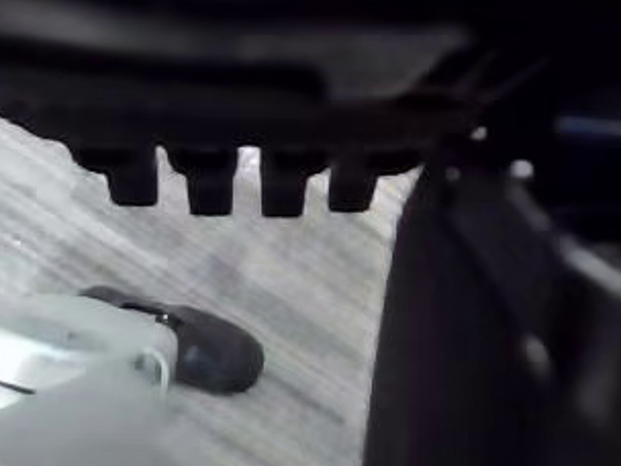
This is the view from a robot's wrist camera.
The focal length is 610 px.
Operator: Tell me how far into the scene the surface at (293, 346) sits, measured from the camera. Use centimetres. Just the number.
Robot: 60.3
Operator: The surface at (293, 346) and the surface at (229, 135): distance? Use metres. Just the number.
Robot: 0.534
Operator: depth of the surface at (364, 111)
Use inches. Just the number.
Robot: 2.6
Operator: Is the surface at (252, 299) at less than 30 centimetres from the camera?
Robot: nope
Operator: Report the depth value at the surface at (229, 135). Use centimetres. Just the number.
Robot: 8.3
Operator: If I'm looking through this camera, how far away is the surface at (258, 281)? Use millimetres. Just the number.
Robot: 589
